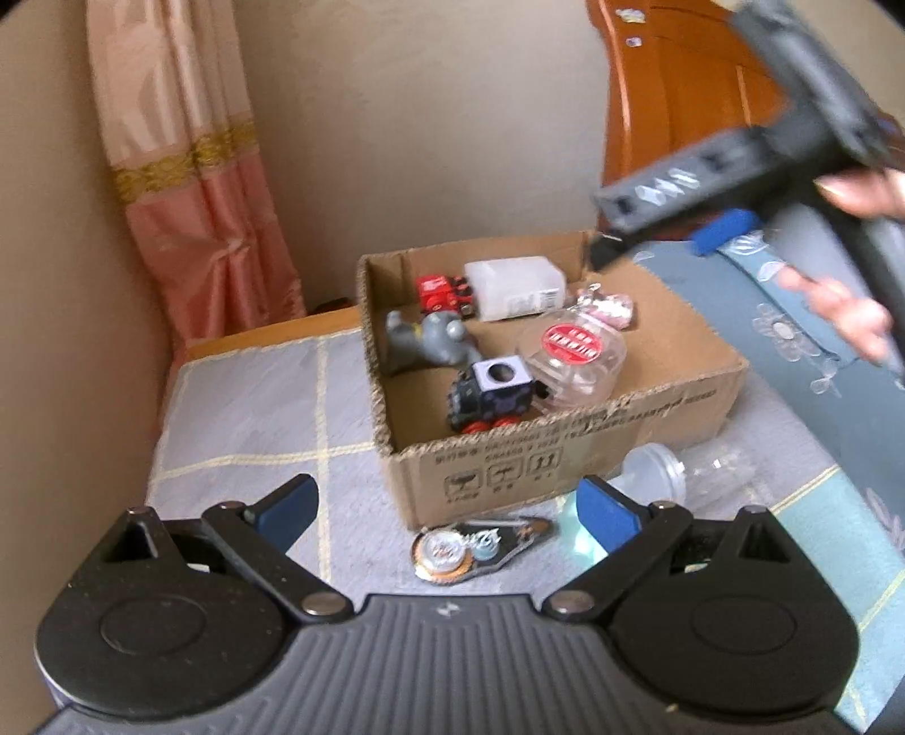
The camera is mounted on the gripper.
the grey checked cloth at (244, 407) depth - 0.331 metres
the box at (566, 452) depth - 0.232 metres
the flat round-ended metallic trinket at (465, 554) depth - 0.229 metres
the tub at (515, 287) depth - 0.374 metres
